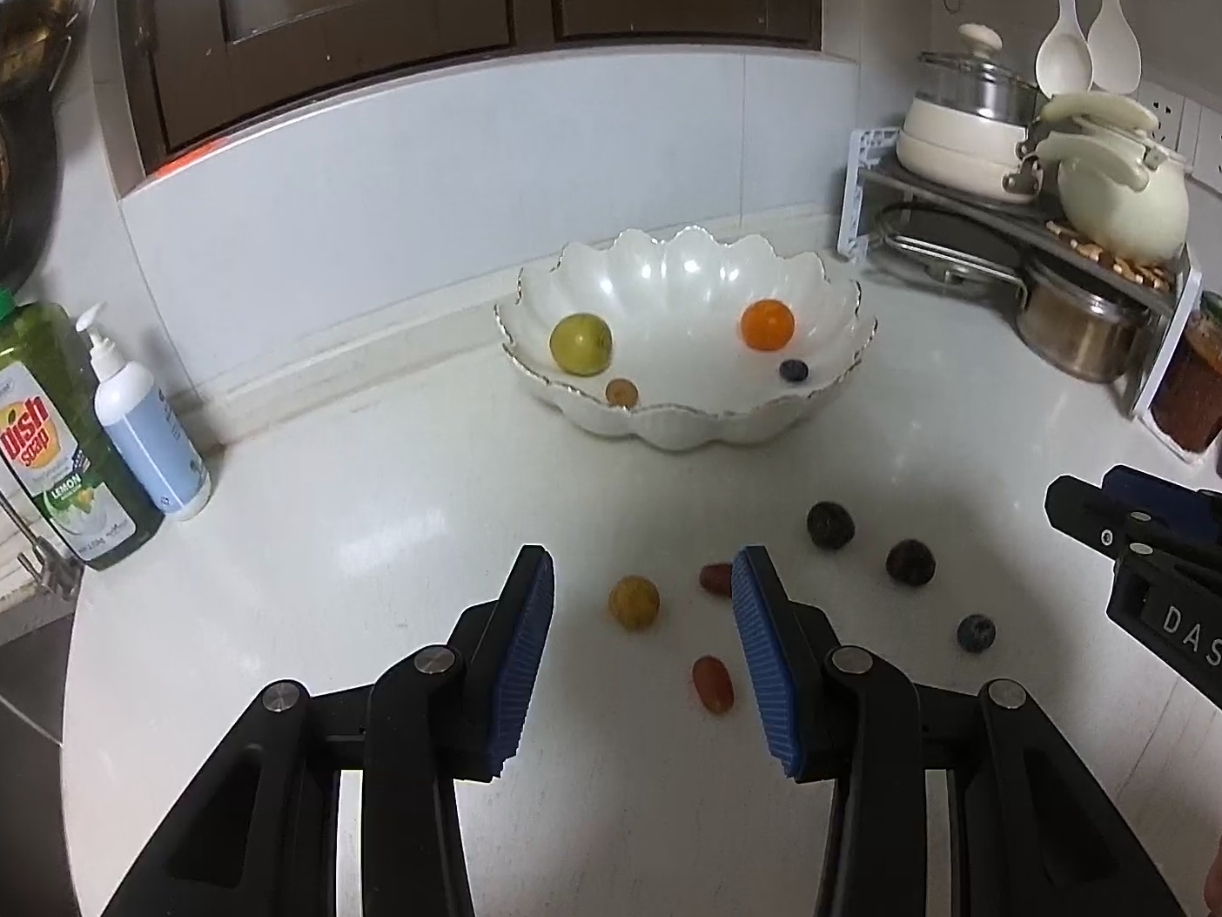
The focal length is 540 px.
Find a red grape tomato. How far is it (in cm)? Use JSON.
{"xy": [713, 684], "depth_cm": 22.6}
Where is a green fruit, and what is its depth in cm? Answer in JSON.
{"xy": [580, 344], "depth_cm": 39.5}
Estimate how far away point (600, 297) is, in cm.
47.9
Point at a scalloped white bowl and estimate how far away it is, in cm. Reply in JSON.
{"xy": [736, 434], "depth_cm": 32.2}
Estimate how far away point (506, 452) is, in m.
0.371
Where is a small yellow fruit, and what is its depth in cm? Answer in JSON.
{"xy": [632, 601], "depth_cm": 25.5}
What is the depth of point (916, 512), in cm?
31.1
